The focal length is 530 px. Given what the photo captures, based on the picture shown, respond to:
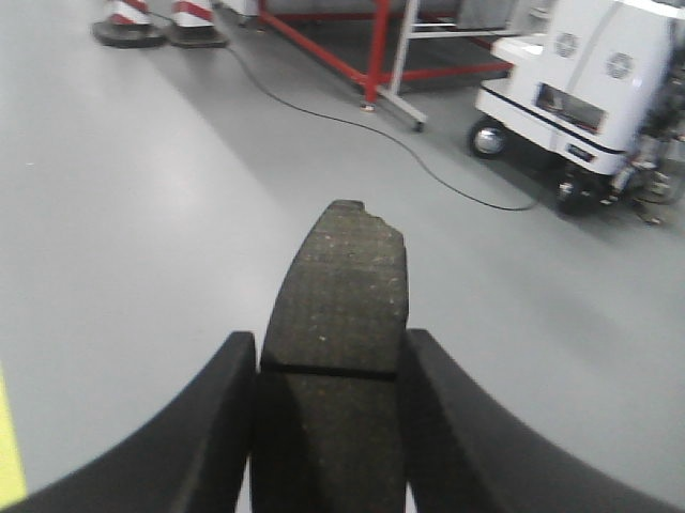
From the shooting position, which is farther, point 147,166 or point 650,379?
point 147,166

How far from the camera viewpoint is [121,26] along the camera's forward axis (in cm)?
308.1

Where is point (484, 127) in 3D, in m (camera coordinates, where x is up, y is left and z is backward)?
(0.498, -0.728, -2.483)

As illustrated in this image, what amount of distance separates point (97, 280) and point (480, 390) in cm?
158.5

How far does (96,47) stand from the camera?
299.9 cm

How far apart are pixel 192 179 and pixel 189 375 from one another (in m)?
0.947

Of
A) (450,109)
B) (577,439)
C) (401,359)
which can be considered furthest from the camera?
(450,109)

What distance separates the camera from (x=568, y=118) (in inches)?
83.42

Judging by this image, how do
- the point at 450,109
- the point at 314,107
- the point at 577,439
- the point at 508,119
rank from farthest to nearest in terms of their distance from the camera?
the point at 450,109 > the point at 314,107 > the point at 508,119 > the point at 577,439

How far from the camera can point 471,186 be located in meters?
2.325

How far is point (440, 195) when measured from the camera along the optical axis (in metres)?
2.227

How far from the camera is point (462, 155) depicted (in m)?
2.563

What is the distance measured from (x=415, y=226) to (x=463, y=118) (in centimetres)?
119.7

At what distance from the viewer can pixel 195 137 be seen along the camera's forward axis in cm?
231.4

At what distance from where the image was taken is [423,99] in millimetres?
3084

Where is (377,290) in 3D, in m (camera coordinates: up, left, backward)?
(-0.015, -0.013, -0.138)

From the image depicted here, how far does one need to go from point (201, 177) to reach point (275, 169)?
31.2 cm

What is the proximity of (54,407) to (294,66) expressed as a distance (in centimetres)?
251.1

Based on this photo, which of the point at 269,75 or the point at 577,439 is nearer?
the point at 577,439

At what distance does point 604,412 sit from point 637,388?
0.556 feet

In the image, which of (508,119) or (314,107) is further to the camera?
(314,107)

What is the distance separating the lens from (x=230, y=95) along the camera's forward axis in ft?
8.975

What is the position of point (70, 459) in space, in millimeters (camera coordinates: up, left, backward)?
(-465, 532, -1096)
